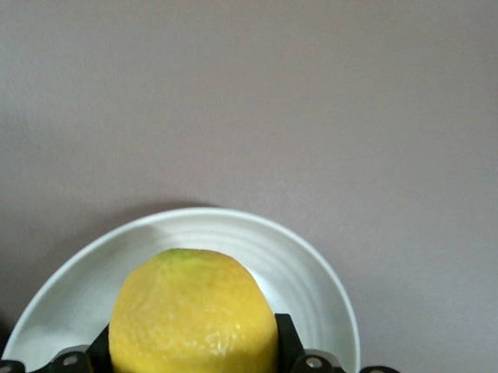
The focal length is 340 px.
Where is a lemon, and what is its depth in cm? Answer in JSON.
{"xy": [194, 331], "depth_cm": 11.4}
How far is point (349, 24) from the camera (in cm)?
21.2
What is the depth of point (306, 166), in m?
0.211
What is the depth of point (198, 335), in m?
0.114
